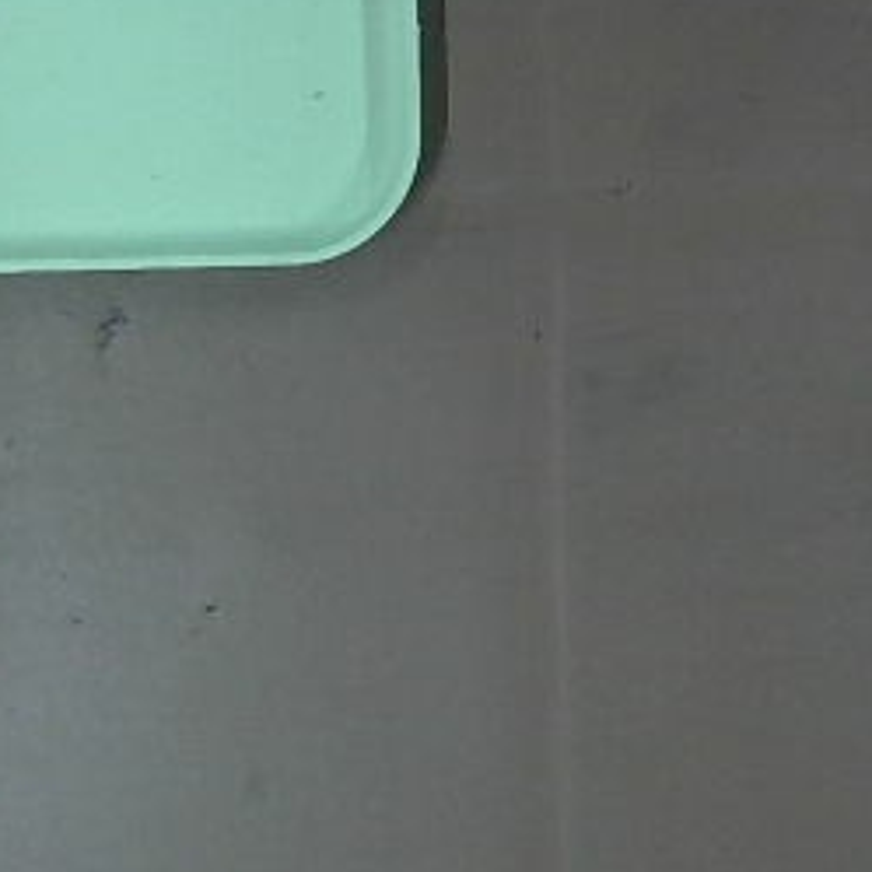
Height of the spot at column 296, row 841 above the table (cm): 0.0
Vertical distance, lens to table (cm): 44.6
